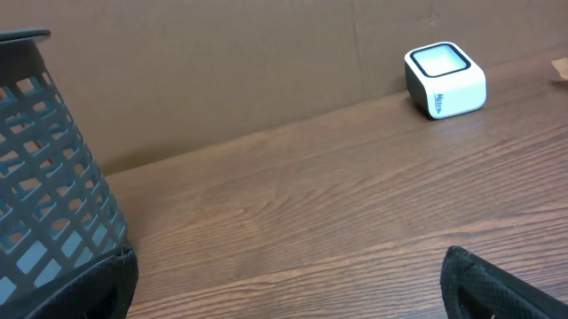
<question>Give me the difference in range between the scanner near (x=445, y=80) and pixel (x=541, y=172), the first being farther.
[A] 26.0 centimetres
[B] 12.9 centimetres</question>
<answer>[B] 12.9 centimetres</answer>
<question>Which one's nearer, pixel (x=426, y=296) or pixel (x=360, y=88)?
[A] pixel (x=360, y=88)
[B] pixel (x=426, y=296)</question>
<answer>[B] pixel (x=426, y=296)</answer>
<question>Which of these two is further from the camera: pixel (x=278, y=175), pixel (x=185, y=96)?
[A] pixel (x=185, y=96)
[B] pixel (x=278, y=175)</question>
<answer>[A] pixel (x=185, y=96)</answer>
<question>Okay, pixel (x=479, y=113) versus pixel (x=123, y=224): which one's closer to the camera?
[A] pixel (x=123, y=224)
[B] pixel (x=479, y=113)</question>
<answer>[A] pixel (x=123, y=224)</answer>
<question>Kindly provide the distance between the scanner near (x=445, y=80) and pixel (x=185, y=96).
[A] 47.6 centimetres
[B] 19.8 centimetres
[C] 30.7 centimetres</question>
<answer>[A] 47.6 centimetres</answer>
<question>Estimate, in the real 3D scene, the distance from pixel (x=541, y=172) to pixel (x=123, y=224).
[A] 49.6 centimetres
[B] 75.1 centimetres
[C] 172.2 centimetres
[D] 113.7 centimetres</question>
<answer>[A] 49.6 centimetres</answer>
